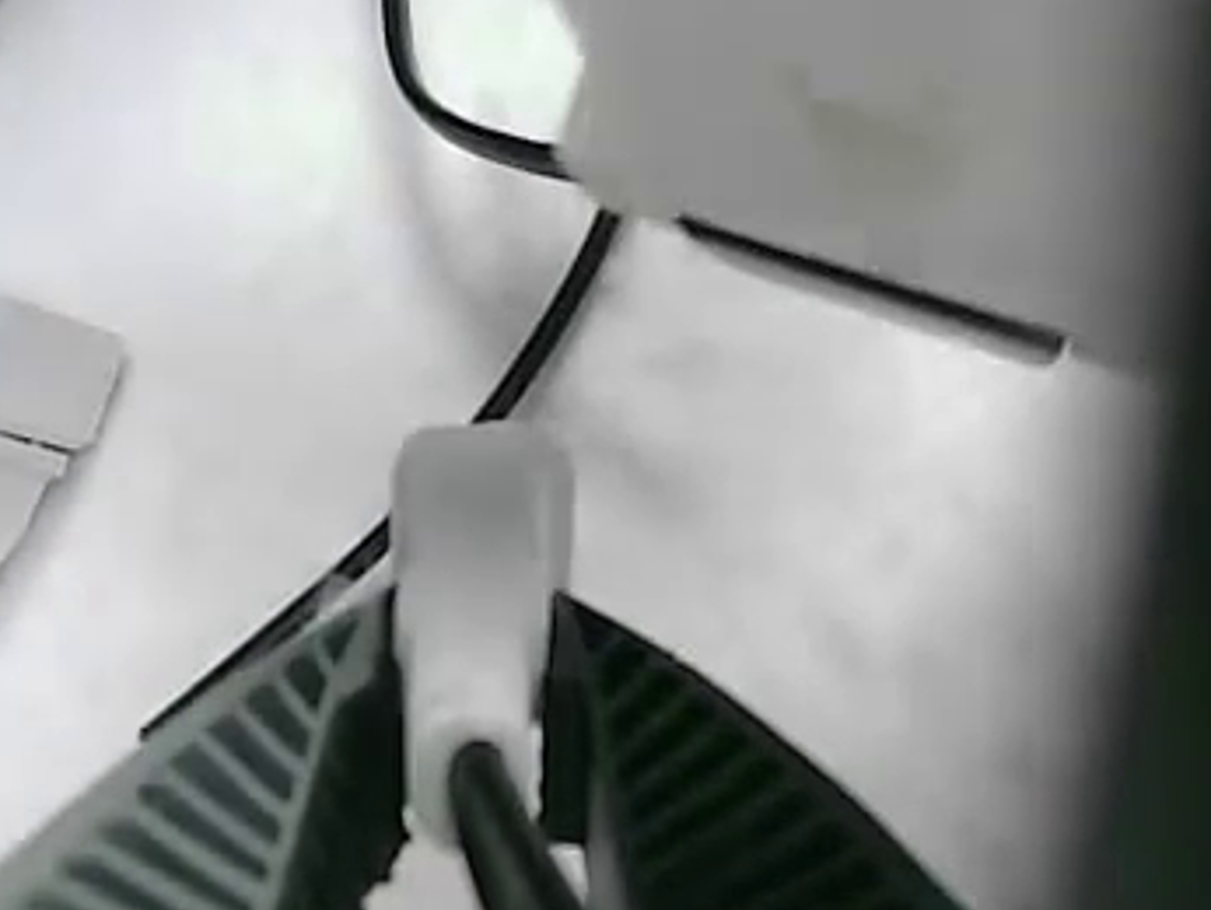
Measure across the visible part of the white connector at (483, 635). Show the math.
Actual size ≈ 1.1 cm
Edge pixels: (397, 635), (547, 635)
Size in the image = 547 - 397 = 150 px
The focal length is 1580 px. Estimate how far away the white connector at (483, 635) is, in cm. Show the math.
Distance from the camera = focal length × actual size / size in the image = 1580 × 1.1 / 150 = 11.6 cm
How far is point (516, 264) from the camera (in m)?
0.19
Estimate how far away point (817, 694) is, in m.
0.16
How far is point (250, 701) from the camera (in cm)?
11.0
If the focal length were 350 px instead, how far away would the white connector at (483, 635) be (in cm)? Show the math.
Distance from the camera = focal length × actual size / size in the image = 350 × 1.1 / 150 = 2.6 cm
